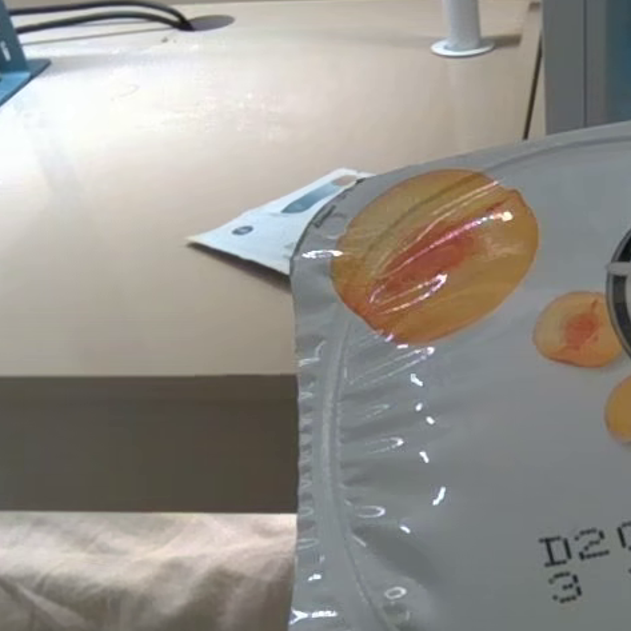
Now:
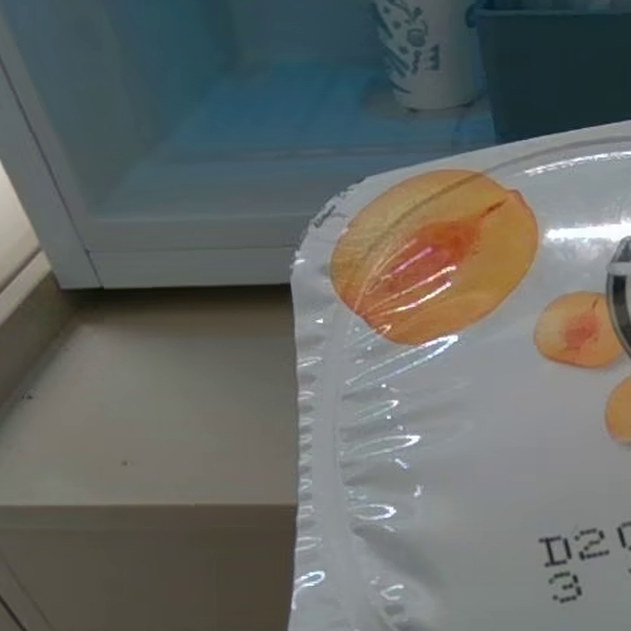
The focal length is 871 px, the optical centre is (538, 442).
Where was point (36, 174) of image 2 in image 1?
[575, 101]
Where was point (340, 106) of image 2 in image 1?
out of view
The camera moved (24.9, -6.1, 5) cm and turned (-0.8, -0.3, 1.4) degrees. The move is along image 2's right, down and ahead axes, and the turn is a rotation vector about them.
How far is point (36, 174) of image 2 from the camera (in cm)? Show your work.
In image 1: (575, 101)
Lens distortion: small
Without the rotation = (575, 101) rotated by (0.8, 0.3, -1.4) degrees = (571, 86)
Parallax in x = 571 − 36 = 535 px
Pixels from centre = 571 − 538 = 33 px
Depth = (focal length × move right − pixels from centre × move ahead) / parallax = (871 × 24.9 − 33 × 5) / 535 = (21687.9 − 165) / 535 = 21522.9 / 535 = 40.2 cm
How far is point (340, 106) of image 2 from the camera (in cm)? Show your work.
In image 1: out of view, so can't triangulate
Estimated depth ≈ 49.8 cm
